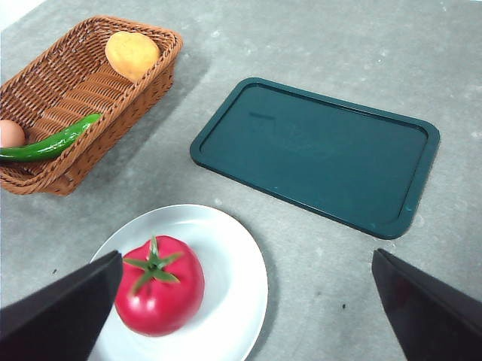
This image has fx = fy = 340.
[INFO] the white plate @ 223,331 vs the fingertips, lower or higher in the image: lower
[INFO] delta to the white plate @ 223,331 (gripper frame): 0.9 inches to the left, 6.6 inches down, 5.2 inches forward
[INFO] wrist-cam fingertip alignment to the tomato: 2.7 inches to the left, 4.3 inches down
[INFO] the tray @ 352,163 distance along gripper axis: 10.4 inches
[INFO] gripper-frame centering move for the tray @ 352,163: 4.7 inches to the right, 2.0 inches down
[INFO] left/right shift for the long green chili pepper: 9.5 inches to the left
